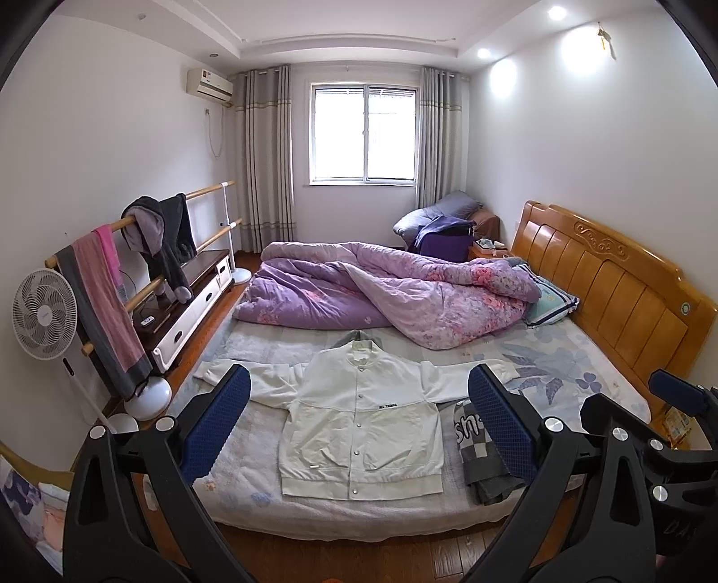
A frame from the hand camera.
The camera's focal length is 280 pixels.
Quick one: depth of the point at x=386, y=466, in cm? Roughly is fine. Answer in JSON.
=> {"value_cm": 64}
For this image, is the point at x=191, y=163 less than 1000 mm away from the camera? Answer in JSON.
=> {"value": false}
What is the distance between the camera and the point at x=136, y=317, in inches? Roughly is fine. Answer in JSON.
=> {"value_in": 51}
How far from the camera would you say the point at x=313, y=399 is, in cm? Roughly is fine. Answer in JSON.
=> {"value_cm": 84}
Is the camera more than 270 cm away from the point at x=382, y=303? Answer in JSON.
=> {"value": false}
